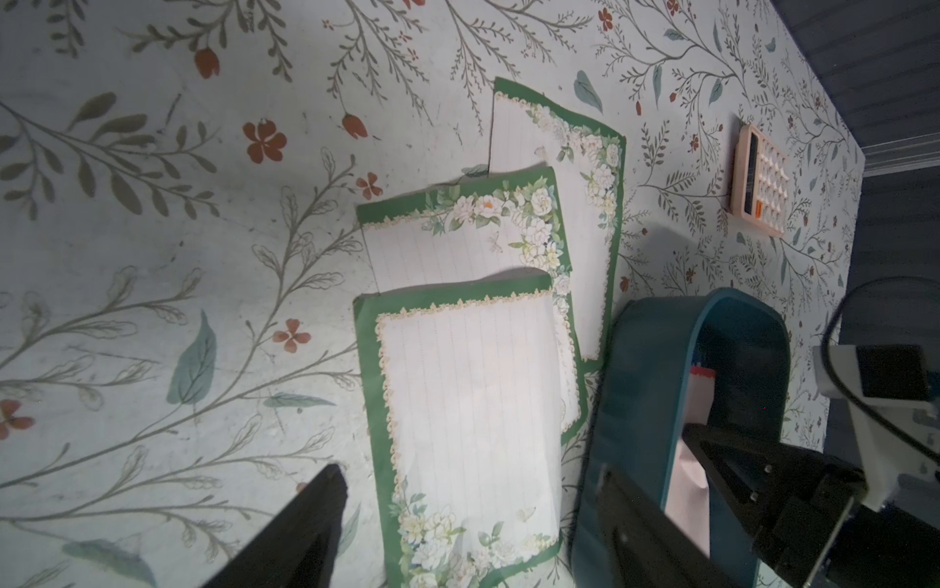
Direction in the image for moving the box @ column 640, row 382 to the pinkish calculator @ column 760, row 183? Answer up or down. Up.
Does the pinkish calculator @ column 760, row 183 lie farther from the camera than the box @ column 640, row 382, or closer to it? Farther.
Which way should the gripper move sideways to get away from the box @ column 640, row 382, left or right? Left.
